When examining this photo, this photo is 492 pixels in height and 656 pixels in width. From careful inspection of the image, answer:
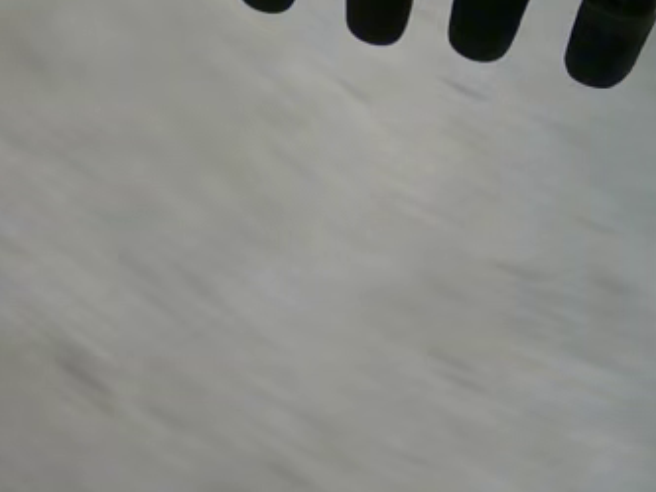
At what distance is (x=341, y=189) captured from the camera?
73.5 centimetres

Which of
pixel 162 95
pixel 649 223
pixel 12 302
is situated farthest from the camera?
pixel 649 223

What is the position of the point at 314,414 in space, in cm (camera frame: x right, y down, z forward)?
(-1.2, 13.6, 62.2)

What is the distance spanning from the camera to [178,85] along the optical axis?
719 mm

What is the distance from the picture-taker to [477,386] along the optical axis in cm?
69.5

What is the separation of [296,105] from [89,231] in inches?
9.76

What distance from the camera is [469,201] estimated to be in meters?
0.789

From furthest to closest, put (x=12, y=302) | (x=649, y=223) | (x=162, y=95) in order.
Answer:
1. (x=649, y=223)
2. (x=162, y=95)
3. (x=12, y=302)

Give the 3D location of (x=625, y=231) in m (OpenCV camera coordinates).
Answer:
(0.308, -0.013, 0.855)

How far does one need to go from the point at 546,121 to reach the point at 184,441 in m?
0.544

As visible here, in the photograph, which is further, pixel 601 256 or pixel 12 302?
pixel 601 256

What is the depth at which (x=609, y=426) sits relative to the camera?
28.79 inches

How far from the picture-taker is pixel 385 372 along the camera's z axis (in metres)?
0.665

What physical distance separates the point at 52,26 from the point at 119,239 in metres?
0.219

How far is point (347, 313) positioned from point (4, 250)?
28.8 centimetres

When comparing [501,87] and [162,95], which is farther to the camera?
[501,87]

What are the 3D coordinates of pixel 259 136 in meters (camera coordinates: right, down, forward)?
(-0.065, -0.100, 0.727)

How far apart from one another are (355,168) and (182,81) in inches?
7.12

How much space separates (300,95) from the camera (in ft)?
2.523

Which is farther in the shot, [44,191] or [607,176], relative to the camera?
[607,176]

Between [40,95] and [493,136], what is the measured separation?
17.95 inches

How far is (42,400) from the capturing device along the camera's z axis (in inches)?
21.31

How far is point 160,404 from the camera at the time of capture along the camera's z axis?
575mm
